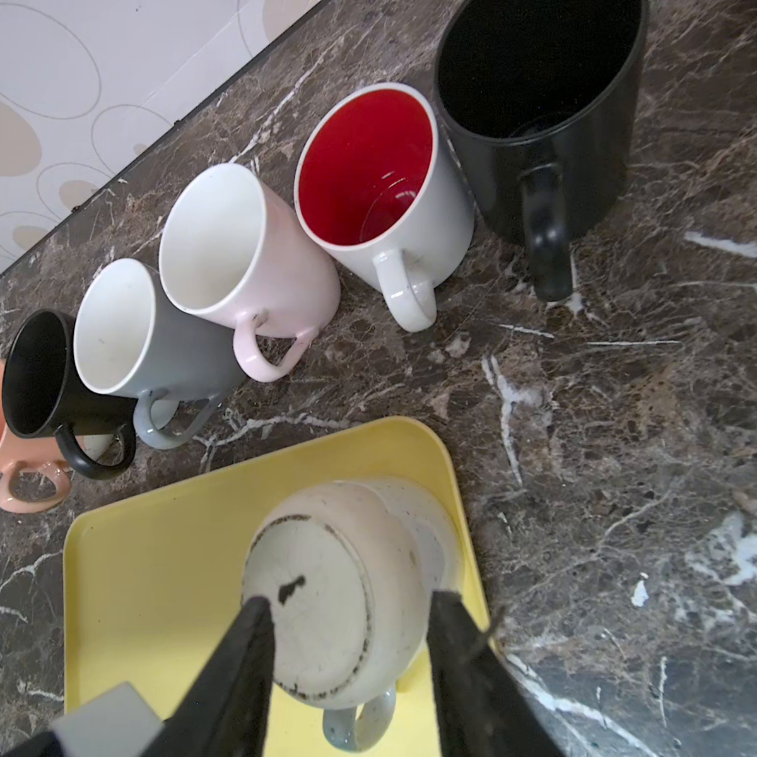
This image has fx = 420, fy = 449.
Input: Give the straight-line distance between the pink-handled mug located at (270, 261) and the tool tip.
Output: 173 millimetres
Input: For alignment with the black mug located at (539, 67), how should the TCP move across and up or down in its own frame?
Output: right: 98 millimetres / up: 122 millimetres
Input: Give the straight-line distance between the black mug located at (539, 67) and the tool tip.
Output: 250 millimetres
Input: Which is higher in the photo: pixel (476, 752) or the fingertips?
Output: the fingertips
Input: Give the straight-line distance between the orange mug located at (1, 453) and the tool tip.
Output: 362 millimetres
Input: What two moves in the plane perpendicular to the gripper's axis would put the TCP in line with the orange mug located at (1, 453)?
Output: left: 272 millimetres / down: 113 millimetres
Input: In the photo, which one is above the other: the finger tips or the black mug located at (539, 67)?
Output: the black mug located at (539, 67)
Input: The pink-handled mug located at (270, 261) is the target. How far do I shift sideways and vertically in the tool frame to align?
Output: left: 40 millimetres / up: 37 millimetres
